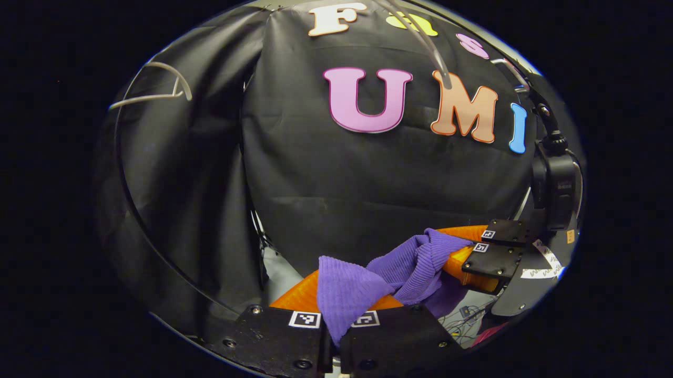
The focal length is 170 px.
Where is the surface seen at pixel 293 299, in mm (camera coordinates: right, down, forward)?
(-28, 80, 86)

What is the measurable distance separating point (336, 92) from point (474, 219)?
0.905 m

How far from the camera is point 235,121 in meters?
0.511

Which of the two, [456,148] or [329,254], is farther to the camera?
[329,254]

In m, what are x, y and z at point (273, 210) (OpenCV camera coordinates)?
(-0.282, 0.100, 0.708)

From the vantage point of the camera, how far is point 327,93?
1.638 ft

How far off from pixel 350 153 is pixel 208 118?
0.523m

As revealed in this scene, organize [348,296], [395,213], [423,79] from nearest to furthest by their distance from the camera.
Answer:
[348,296] → [423,79] → [395,213]

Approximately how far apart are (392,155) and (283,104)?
0.458 meters

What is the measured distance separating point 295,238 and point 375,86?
2.576 ft

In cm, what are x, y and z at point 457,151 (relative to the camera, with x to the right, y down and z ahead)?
(45.7, -16.9, 50.2)

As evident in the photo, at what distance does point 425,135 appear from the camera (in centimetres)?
50.6

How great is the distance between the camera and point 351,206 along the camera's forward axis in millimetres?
679

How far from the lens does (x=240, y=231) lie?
1.919ft

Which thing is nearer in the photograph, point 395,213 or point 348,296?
point 348,296

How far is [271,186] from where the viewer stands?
2.214 ft

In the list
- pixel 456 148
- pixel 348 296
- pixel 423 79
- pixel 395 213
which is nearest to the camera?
pixel 348 296

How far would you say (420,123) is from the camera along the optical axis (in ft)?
1.599

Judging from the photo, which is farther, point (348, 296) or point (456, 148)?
point (456, 148)

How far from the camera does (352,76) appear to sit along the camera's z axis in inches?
17.81

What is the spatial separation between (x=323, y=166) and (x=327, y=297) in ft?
1.876

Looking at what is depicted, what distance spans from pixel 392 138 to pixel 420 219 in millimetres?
409

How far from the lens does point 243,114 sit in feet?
1.765
